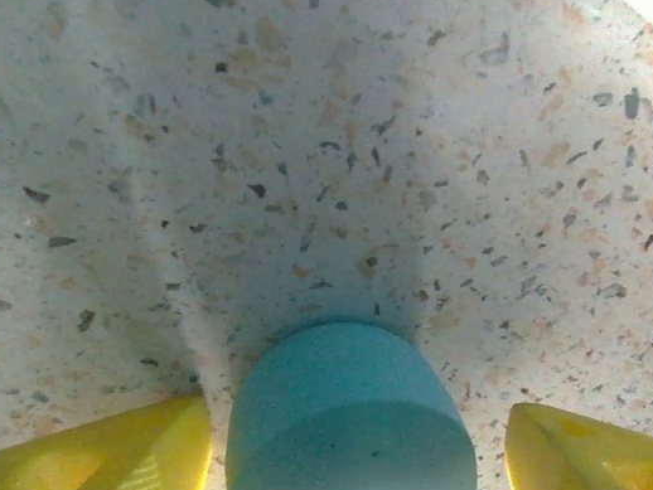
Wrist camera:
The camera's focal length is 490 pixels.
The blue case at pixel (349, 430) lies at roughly 0.067 m from the camera.
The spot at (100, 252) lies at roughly 0.076 m from the camera.
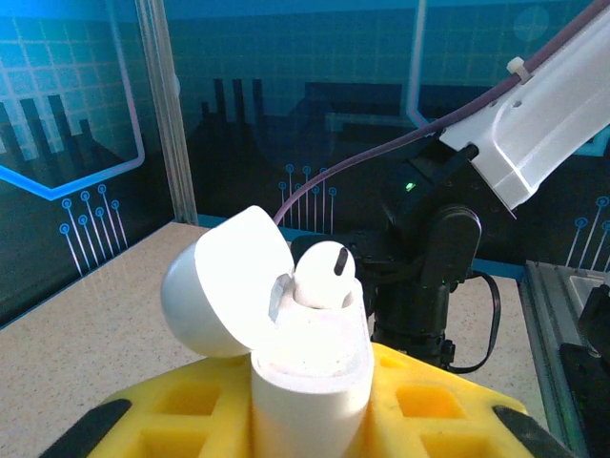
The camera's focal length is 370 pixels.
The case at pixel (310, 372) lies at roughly 0.058 m from the camera.
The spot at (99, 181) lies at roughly 0.679 m from the camera.
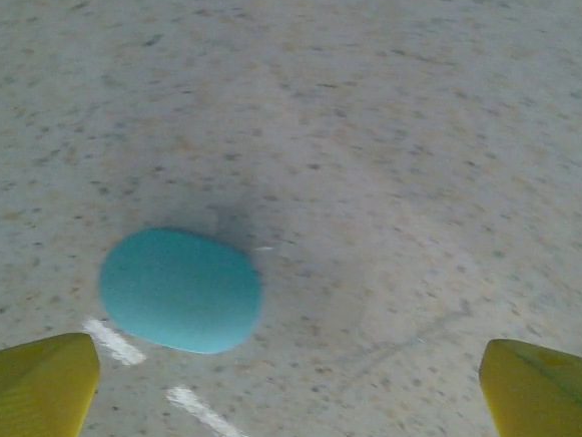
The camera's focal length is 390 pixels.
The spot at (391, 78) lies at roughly 0.172 m from the camera.
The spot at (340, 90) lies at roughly 0.169 m from the camera.
